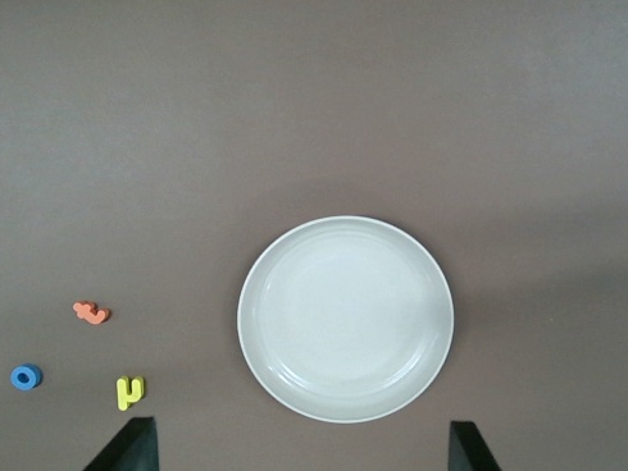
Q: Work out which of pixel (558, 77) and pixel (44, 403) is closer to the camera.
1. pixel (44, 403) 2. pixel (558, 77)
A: 2
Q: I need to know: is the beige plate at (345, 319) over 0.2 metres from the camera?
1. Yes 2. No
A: 1
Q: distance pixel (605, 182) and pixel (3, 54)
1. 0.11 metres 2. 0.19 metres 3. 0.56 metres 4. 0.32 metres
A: 3
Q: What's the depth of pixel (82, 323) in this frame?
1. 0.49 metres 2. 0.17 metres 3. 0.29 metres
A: 1
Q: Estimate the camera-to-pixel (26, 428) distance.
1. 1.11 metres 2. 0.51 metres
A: 2
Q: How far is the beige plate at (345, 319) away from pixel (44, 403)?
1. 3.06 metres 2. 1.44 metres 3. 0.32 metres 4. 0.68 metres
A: 3
